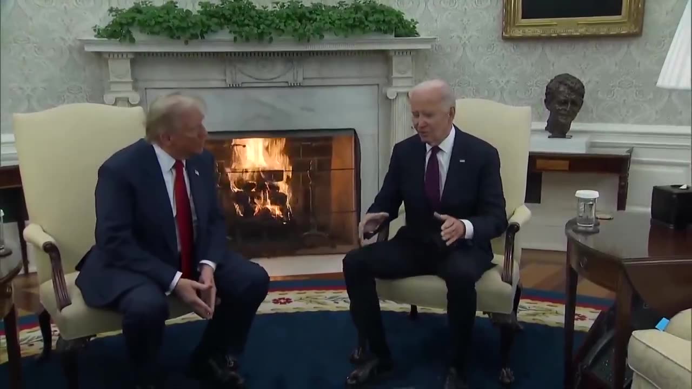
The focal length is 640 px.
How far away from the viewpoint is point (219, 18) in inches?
144

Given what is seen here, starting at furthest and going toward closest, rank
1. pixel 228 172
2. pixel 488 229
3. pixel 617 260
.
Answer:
1. pixel 228 172
2. pixel 488 229
3. pixel 617 260

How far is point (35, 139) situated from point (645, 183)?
11.2 feet

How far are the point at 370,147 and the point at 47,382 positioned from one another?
236 cm

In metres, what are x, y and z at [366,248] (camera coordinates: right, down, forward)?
(0.08, 0.21, 2.49)

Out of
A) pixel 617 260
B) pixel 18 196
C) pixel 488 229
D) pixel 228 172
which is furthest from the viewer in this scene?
pixel 228 172

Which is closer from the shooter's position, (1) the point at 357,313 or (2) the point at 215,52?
(1) the point at 357,313

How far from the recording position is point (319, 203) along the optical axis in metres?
4.26

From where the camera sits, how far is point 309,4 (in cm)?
408

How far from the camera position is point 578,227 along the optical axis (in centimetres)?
221

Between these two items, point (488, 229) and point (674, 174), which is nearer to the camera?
point (488, 229)

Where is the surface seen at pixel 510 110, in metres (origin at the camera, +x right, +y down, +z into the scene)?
(0.70, -0.36, 2.73)

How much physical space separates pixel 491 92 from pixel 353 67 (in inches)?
36.6

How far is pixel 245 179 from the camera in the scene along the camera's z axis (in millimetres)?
4141

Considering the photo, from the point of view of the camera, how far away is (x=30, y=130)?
7.95 feet

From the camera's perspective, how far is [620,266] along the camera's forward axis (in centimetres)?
188

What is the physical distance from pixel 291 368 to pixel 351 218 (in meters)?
1.82

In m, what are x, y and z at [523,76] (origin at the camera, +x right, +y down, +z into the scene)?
(1.14, -0.76, 4.12)

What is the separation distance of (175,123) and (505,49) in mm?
2620

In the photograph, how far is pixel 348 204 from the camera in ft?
14.0

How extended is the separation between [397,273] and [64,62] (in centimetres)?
253

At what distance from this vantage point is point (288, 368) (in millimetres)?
2553

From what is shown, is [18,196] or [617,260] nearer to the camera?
[617,260]
